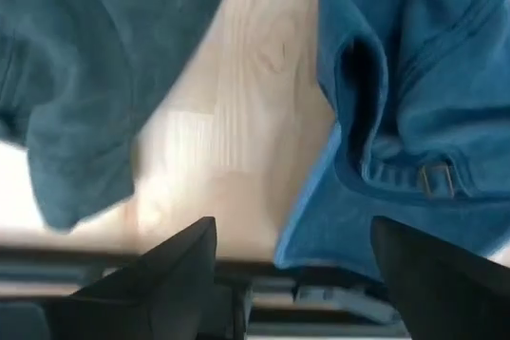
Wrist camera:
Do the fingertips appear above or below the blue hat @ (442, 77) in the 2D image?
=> Below
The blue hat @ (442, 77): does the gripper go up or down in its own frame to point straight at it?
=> up
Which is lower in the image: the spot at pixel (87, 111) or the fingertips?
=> The fingertips
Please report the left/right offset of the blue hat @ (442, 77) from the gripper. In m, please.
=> 0.089 to the right
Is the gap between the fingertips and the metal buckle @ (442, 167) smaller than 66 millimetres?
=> No
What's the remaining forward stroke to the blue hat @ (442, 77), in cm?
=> 7.9
